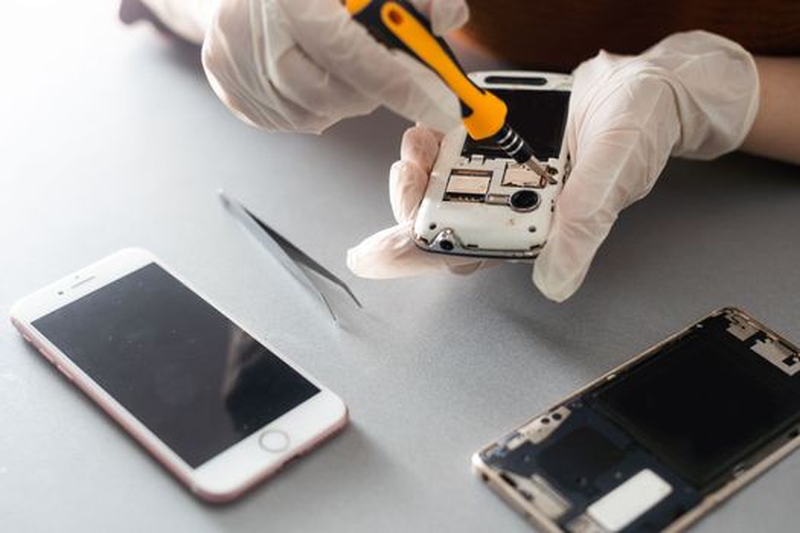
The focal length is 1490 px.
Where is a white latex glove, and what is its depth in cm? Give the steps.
Position in the image: (601, 151)
Endpoints: (363, 276), (753, 69)
Apparent span = sqrt((753 - 363)^2 + (276 - 69)^2) = 442 px
Real span: about 20.6 cm
Depth = focal length * real span / apparent span = 1490 * 20.6 / 442 = 69.4 cm
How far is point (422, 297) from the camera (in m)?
0.679
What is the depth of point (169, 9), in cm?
84.8
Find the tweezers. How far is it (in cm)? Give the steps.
Position in the image: (288, 253)
Endpoints: (220, 194), (361, 306)
Apparent span = sqrt((361 - 220)^2 + (306 - 194)^2) = 180 px
Real span: about 8.5 cm
Depth = focal length * real span / apparent span = 1490 * 8.5 / 180 = 70.4 cm
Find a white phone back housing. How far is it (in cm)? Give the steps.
Position in the image: (491, 192)
Endpoints: (459, 255), (552, 73)
Apparent span = sqrt((552 - 459)^2 + (255 - 73)^2) = 204 px
Real span: about 8.9 cm
Depth = focal length * real span / apparent span = 1490 * 8.9 / 204 = 65.0 cm
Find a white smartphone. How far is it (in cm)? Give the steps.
Position in the image: (179, 373)
Endpoints: (44, 288), (304, 453)
Apparent span = sqrt((304 - 44)^2 + (453 - 288)^2) = 308 px
Real span: about 12.9 cm
Depth = focal length * real span / apparent span = 1490 * 12.9 / 308 = 62.4 cm
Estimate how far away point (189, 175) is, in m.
0.762
